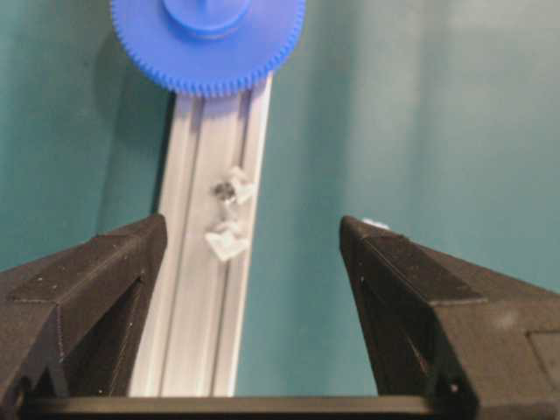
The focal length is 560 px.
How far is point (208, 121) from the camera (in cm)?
32.9
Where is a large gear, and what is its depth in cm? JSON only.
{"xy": [208, 48], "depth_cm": 31.7}
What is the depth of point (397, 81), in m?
0.36
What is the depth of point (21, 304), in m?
0.09
